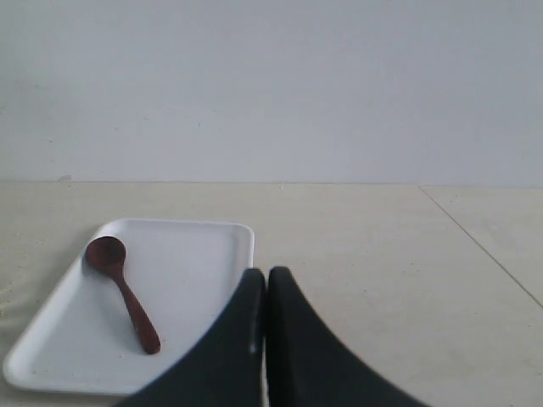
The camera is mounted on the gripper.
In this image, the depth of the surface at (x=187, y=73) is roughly 61.1 cm.
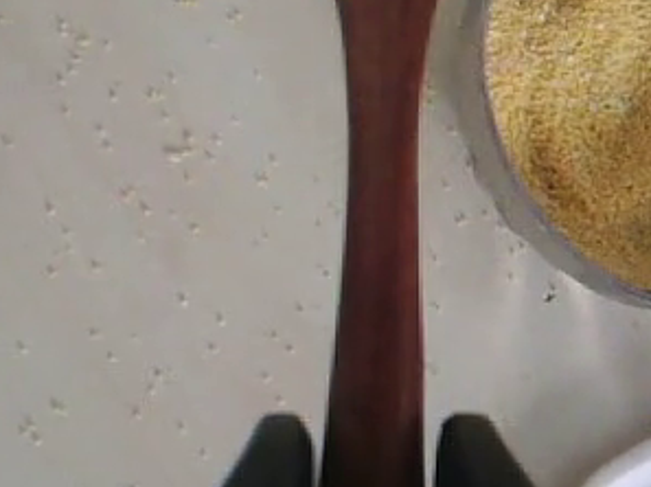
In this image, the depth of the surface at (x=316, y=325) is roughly 34.1 cm.
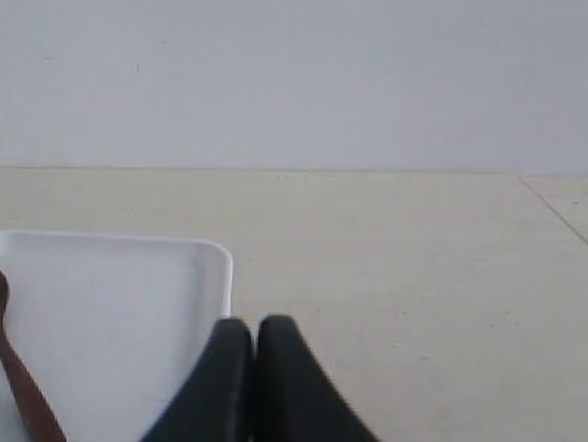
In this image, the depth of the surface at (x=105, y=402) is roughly 41.3 cm.
